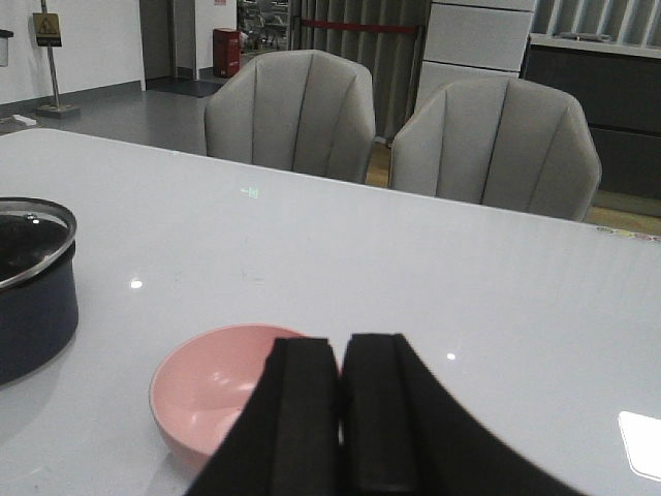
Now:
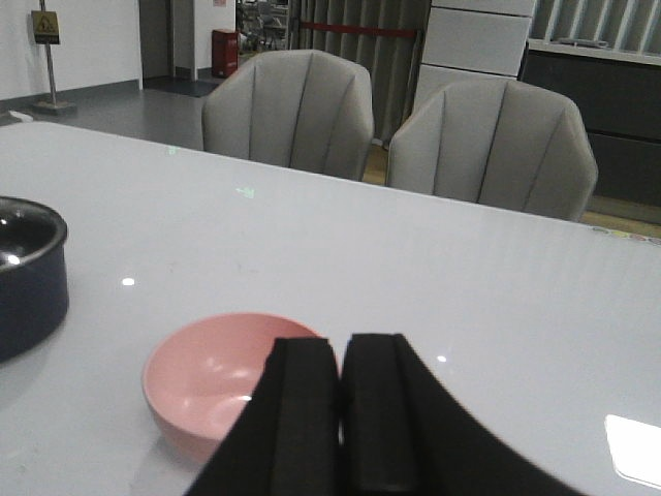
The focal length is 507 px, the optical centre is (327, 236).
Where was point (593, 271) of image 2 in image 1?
[598, 272]
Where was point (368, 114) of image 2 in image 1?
[369, 114]
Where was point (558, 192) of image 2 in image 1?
[562, 191]
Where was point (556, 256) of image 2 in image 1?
[560, 258]
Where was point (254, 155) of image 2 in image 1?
[257, 158]
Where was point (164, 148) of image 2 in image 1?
[167, 153]
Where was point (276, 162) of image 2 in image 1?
[278, 165]
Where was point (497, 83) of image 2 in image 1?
[499, 80]
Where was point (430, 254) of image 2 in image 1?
[434, 258]
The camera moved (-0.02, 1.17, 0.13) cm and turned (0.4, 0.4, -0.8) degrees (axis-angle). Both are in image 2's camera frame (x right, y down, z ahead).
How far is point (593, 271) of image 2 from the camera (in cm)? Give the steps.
Same point in image 1: (598, 272)
Lens distortion: small
Corrected for the turn = (598, 272) rotated by (-0.4, -0.4, 0.8) degrees = (593, 279)
Parallax in y = 279 - 271 = 8 px, too small to triangulate
Depth by eye: about 69.0 cm
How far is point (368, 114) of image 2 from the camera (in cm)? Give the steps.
Same point in image 1: (369, 114)
Lens distortion: small
Corrected for the turn = (369, 114) rotated by (-0.4, -0.4, 0.8) degrees = (367, 118)
Parallax in y = 118 - 114 = 4 px, too small to triangulate
Depth by eye: about 129.8 cm
